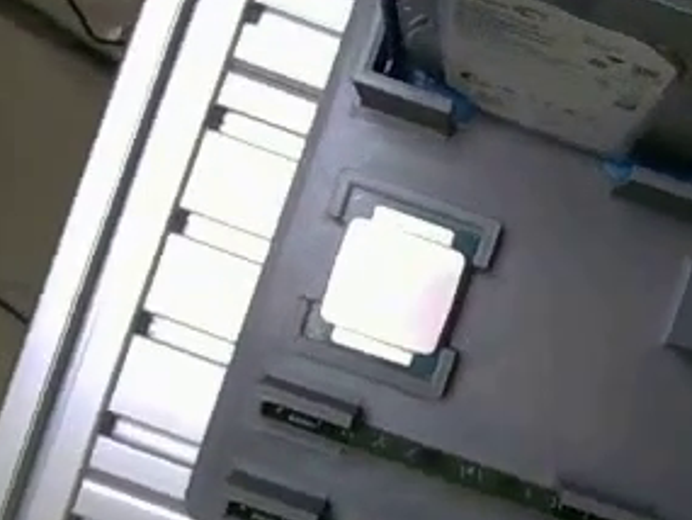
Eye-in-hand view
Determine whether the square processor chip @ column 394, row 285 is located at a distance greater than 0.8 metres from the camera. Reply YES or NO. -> NO.
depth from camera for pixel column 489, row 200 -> 0.336 metres.
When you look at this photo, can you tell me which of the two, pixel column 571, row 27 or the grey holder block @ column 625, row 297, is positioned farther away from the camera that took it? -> The grey holder block @ column 625, row 297.
